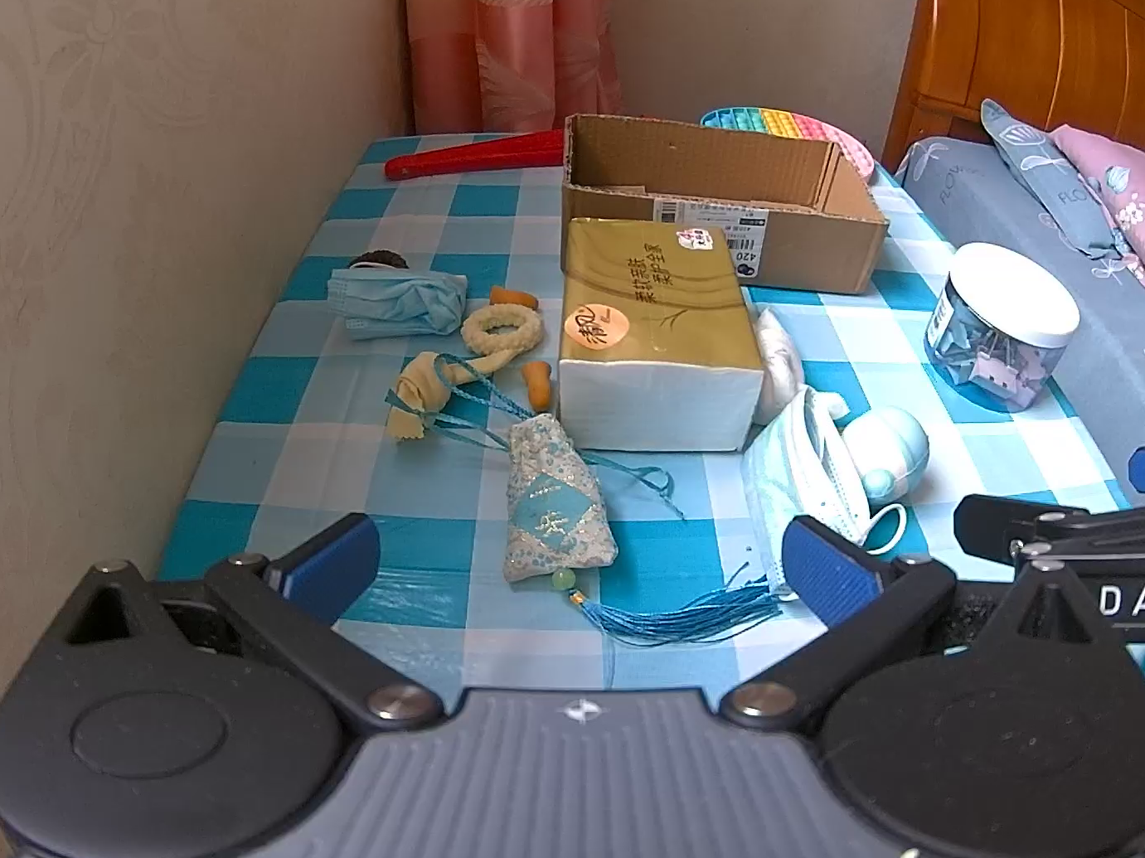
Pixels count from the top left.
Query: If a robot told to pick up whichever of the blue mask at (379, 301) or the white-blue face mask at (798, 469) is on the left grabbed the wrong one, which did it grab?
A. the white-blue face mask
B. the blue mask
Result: A
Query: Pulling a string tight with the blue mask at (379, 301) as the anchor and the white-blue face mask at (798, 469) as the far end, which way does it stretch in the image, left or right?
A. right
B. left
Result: A
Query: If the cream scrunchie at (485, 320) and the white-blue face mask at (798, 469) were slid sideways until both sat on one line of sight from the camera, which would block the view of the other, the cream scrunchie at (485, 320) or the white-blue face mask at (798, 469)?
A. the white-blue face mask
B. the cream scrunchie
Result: A
